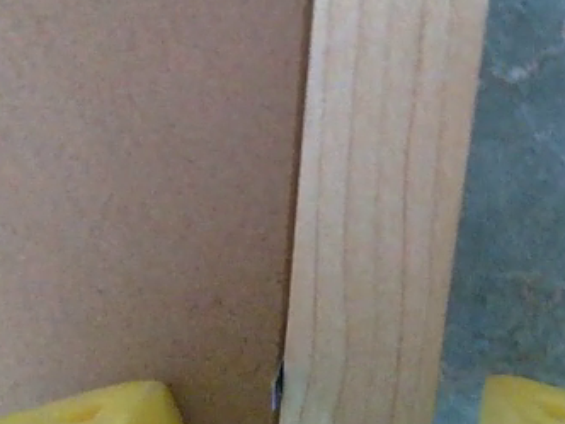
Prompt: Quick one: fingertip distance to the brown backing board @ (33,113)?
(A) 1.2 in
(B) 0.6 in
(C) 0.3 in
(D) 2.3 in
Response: (D)

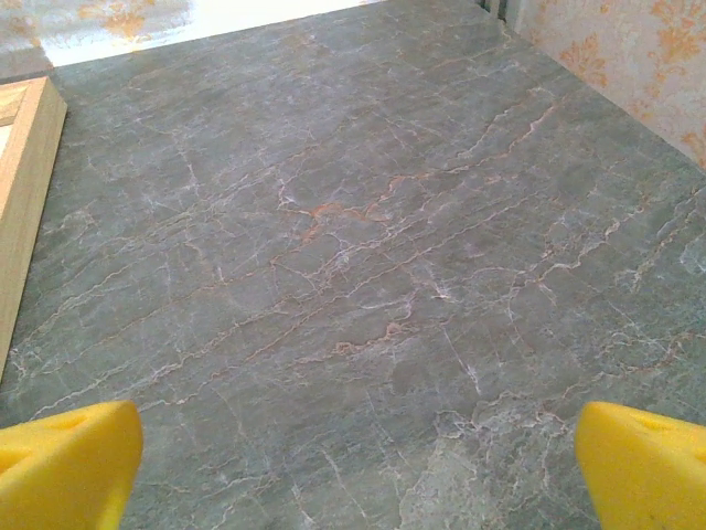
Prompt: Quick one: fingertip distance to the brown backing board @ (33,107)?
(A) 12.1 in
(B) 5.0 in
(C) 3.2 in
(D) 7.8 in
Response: (A)

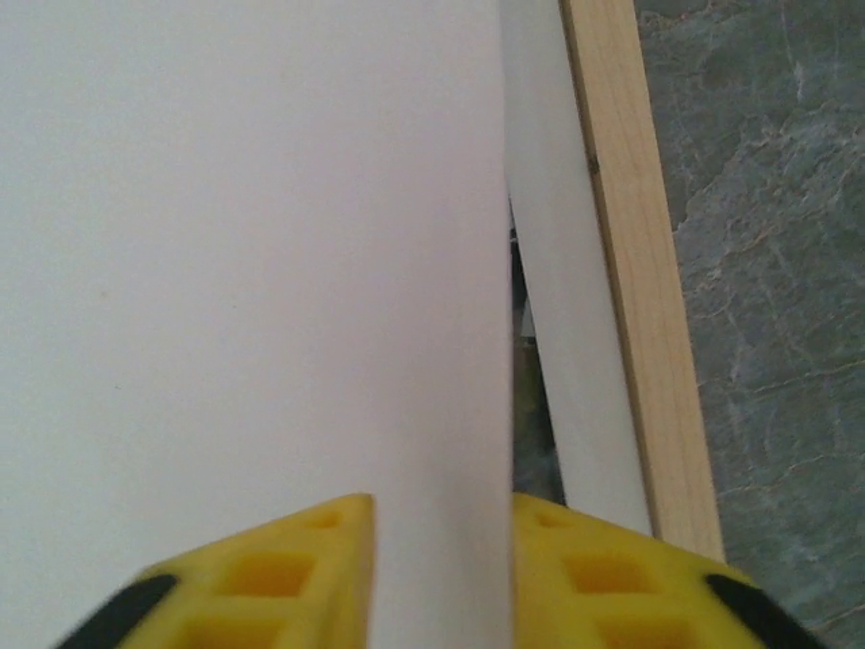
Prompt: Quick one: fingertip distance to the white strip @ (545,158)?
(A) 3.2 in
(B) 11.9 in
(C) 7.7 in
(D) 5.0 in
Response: (D)

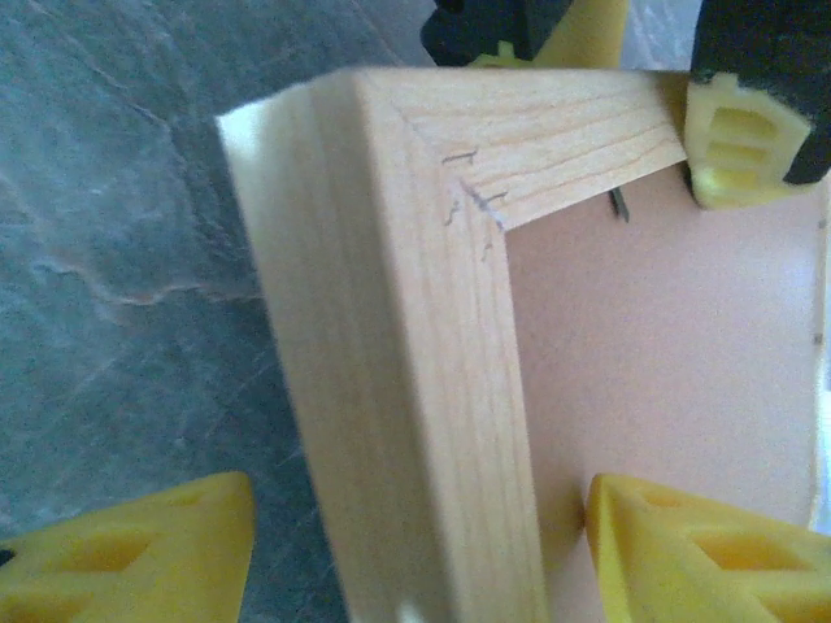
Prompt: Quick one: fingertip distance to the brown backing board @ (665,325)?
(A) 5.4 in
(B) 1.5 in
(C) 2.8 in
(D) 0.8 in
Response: (C)

